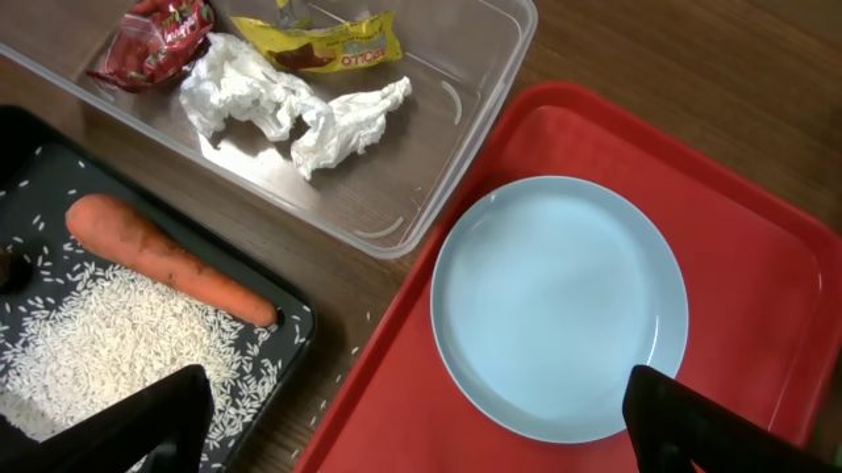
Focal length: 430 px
gripper to the carrot: go left or go right?
left
Sideways adjustment for the black tray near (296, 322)?
88 millimeters to the left
If the hand keeps moving straight where it points, how far until the fingertips are level with the carrot?
roughly 176 millimeters
Tool tip moves 120 millimeters along its heading. Still short of the black tray afterwards?
yes
